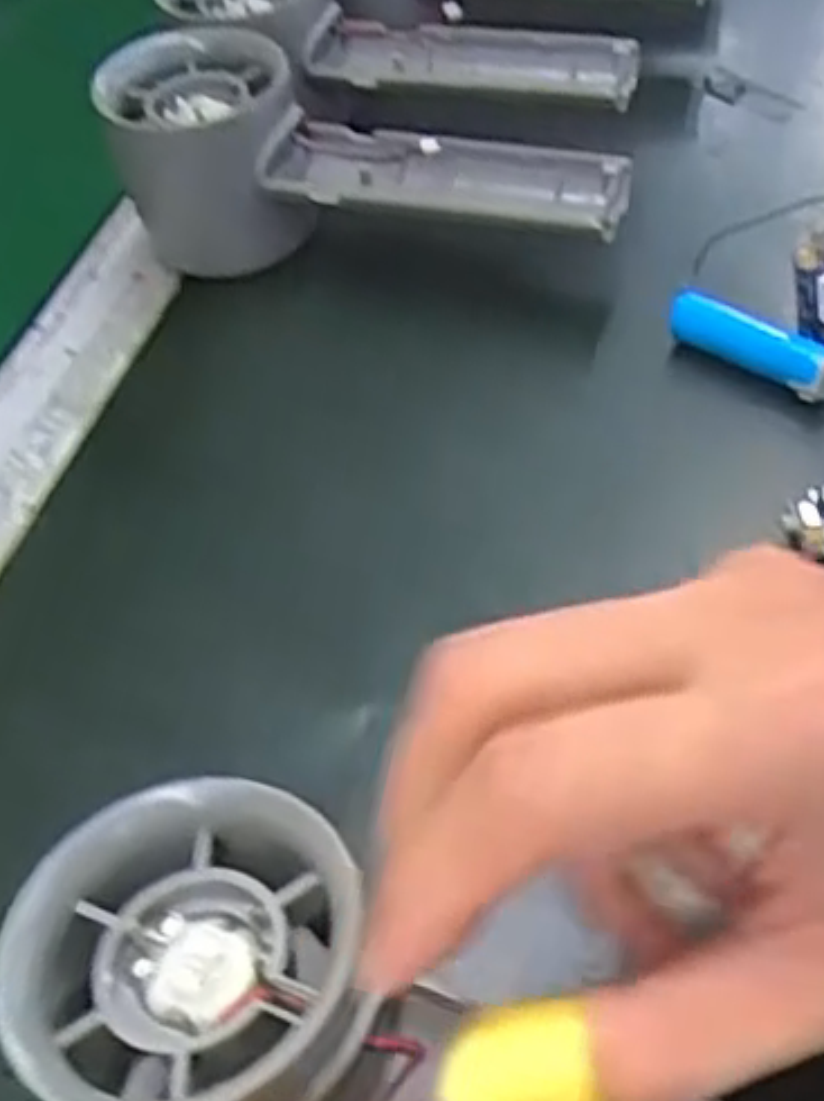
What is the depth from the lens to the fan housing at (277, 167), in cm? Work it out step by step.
Opposite edges: (113, 160), (629, 160)
True size across the line of sight ≈ 16.0 cm
Size in the image = 629 - 113 = 516 px
Focal length ≈ 1330 px
Depth = focal length · true size / size in the image = 1330 · 16.0 / 516 = 41.2 cm
